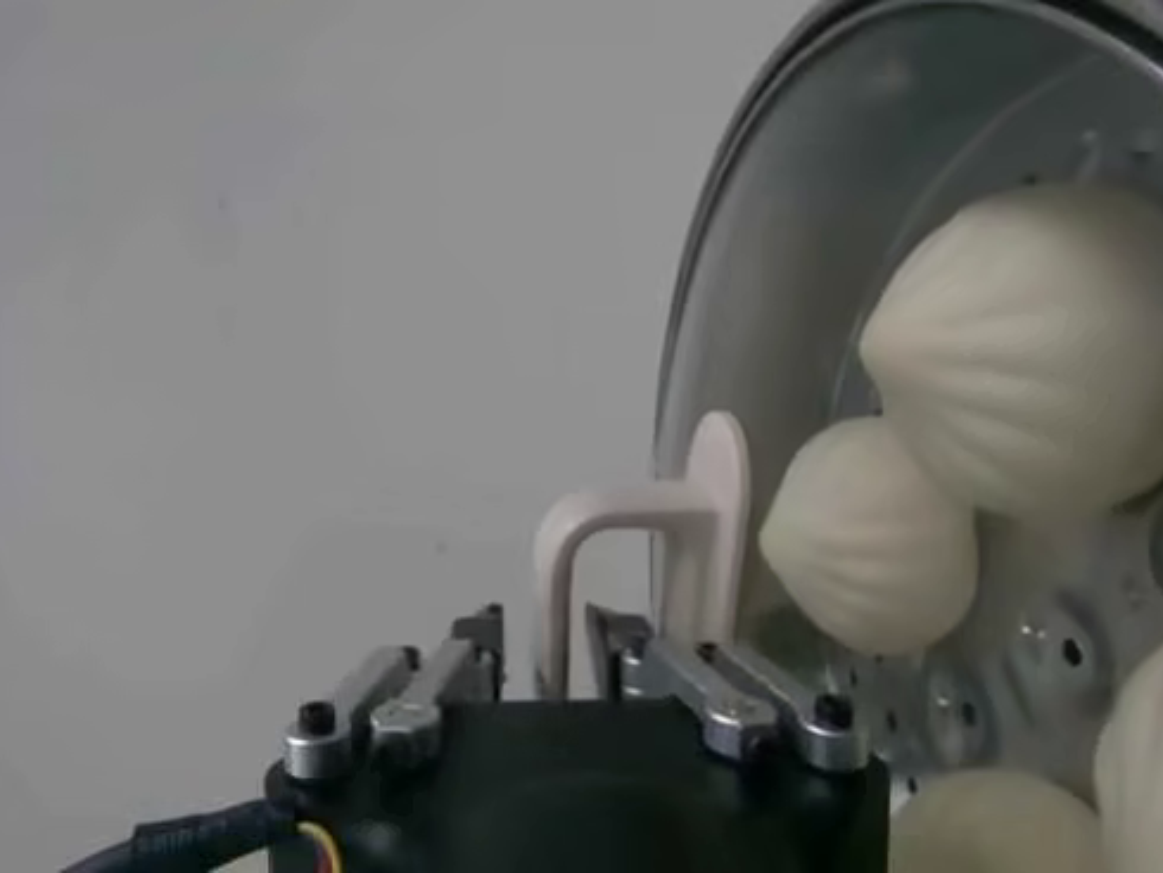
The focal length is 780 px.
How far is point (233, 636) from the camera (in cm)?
53.9
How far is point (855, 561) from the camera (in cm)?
24.3
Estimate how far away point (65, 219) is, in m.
0.488
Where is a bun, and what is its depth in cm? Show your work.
Position in the image: (1038, 352)
Opposite edges: (983, 202), (1118, 500)
Apparent span = √((1118 - 983)² + (500 - 202)²) = 327 px
True span ≈ 7.6 cm
Depth = focal length × true span / apparent span = 780 × 7.6 / 327 = 18.1 cm
